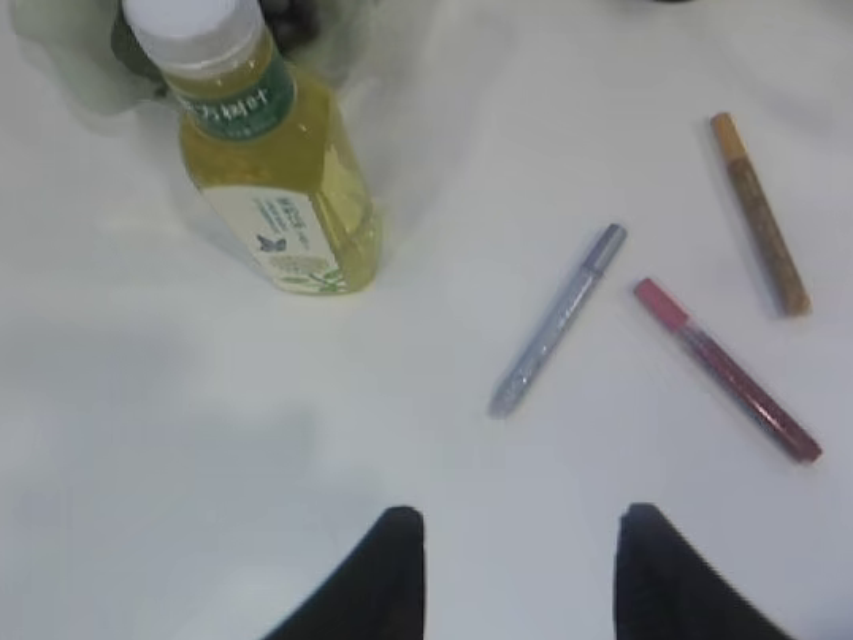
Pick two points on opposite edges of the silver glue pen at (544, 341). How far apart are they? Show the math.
True size ≈ 13.0 cm
Endpoints: (493, 417), (622, 227)
Apparent size = √((622 - 493)² + (417 - 227)²) = 230 px
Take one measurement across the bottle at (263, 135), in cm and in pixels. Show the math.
True size ≈ 6.5 cm
Endpoints: (187, 166), (336, 107)
Apparent size = √((336 - 187)² + (166 - 107)²) = 160 px
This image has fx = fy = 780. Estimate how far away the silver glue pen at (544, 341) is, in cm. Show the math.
Distance from the camera = focal length · true size / apparent size = 780 · 13.0 / 230 = 44.1 cm
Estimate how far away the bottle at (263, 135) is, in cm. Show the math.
Distance from the camera = focal length · true size / apparent size = 780 · 6.5 / 160 = 31.7 cm
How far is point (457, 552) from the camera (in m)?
0.40
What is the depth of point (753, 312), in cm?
43.3
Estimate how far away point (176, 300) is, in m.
0.44
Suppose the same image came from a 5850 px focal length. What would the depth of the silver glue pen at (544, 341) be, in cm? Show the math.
Distance from the camera = focal length · true size / apparent size = 5850 · 13.0 / 230 = 330.7 cm
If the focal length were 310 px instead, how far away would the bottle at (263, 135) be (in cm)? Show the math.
Distance from the camera = focal length · true size / apparent size = 310 · 6.5 / 160 = 12.6 cm
